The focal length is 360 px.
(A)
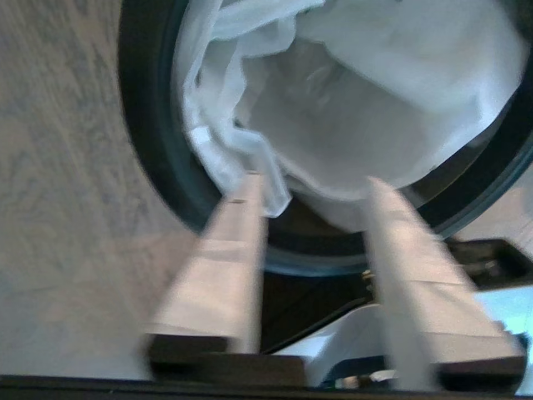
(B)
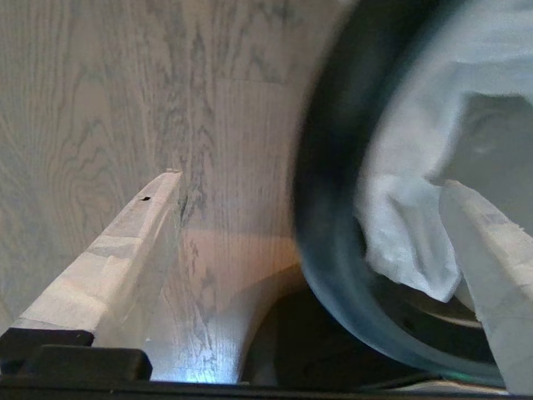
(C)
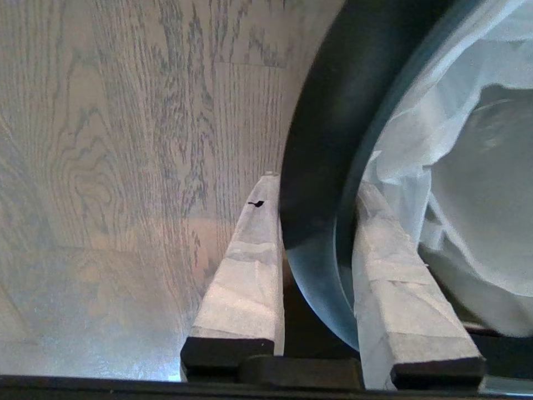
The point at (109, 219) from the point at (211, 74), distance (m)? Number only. 0.274
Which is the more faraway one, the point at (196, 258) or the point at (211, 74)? point at (196, 258)
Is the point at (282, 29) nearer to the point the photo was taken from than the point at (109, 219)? Yes.
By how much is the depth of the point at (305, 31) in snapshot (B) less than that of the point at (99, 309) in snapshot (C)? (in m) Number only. 0.273
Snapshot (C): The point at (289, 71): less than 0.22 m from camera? No.
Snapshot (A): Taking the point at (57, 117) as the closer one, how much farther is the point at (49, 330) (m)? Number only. 0.185
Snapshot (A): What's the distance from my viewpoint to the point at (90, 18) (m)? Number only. 0.428
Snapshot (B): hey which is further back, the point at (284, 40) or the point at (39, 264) point at (39, 264)
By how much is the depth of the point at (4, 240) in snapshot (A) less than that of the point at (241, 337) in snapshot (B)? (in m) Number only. 0.128
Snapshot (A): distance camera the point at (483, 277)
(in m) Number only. 0.385
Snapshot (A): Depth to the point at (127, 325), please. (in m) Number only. 0.683
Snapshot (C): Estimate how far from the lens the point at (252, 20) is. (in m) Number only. 0.392
